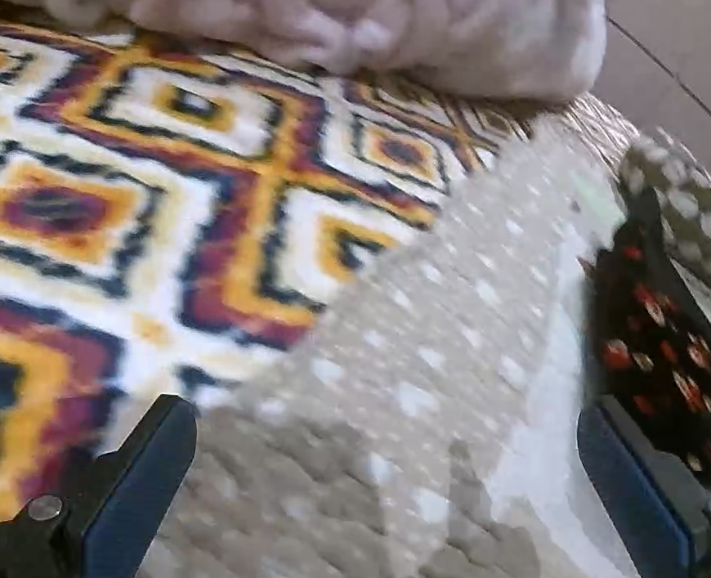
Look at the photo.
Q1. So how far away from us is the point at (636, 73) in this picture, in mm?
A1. About 1769 millimeters

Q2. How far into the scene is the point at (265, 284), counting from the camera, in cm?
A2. About 20.4 centimeters

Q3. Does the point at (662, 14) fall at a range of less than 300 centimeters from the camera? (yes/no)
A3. Yes

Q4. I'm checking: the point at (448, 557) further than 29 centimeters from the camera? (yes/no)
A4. No

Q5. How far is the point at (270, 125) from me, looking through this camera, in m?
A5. About 0.278 meters

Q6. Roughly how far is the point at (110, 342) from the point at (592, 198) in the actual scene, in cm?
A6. About 52.6 centimeters

